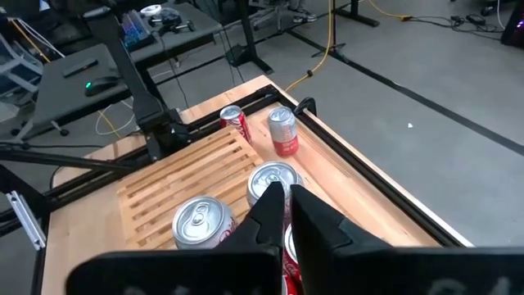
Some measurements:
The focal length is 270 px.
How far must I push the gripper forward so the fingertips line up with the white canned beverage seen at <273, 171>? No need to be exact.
17 cm along the approach axis.

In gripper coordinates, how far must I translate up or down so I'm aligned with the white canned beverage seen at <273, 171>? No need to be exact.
Move the gripper 7 cm down.

